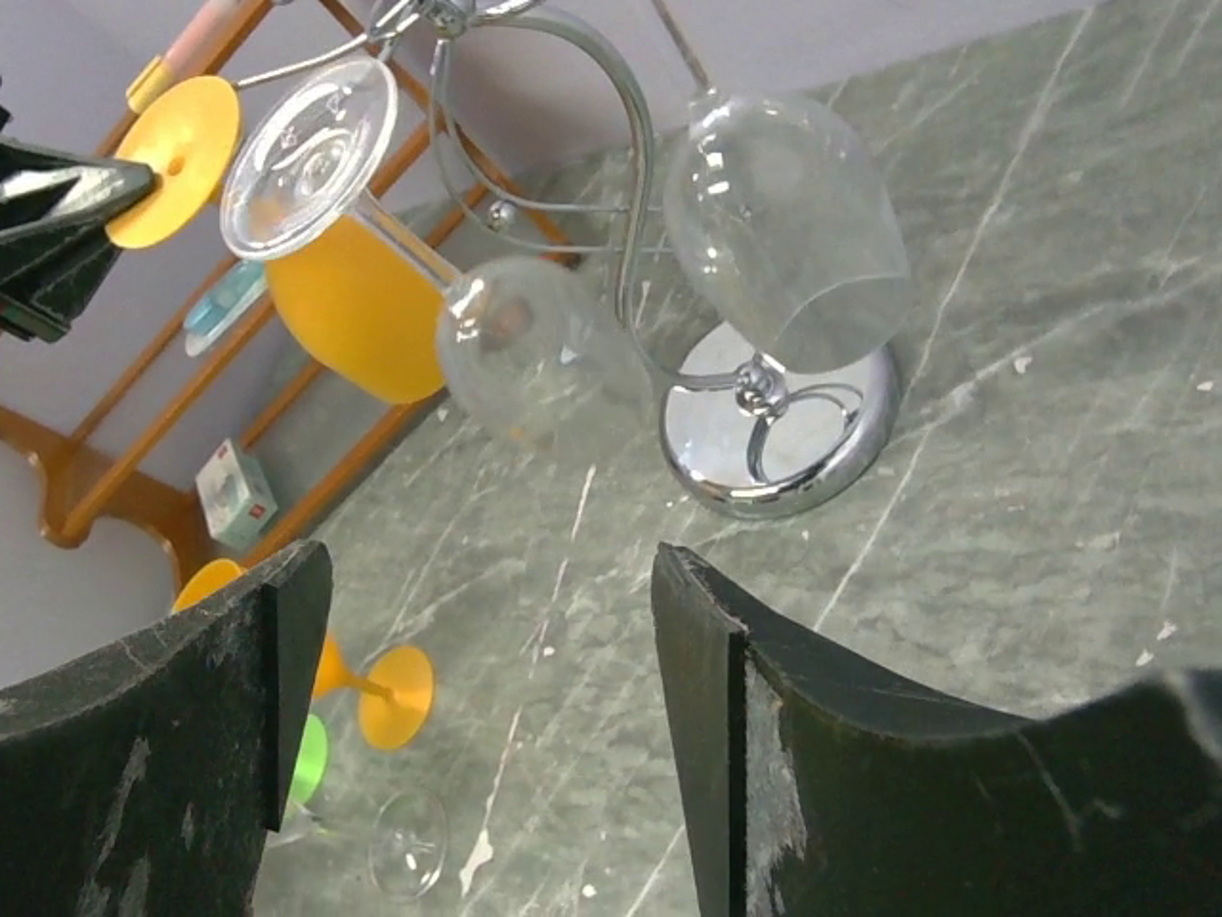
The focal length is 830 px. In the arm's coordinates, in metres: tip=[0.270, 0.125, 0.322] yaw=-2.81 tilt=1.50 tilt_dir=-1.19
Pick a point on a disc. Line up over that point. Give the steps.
Disc: at (178, 142)
Spot straight below the gripper: (942, 834)
Offset right in the picture ≈ -0.140 m
Offset up in the picture ≈ 0.214 m
Picture right, in the arm's axes = (cos(yaw), sin(yaw)) = (cos(-2.81), sin(-2.81)) = (-0.946, -0.326)
Picture up, in the arm's axes = (-sin(yaw), cos(yaw)) = (0.326, -0.946)
Move = offset right * picture right + offset up * picture up = -0.140 * (-0.946, -0.326) + 0.214 * (0.326, -0.946) = (0.202, -0.157) m
Goal = tip + move = (0.270, 0.125) + (0.202, -0.157) = (0.472, -0.032) m
Length of the move = sqrt(0.202^2 + (-0.157)^2) = 0.256 m
Lined up to begin with (within 0.02 m)? 0.256 >= 0.02, so no
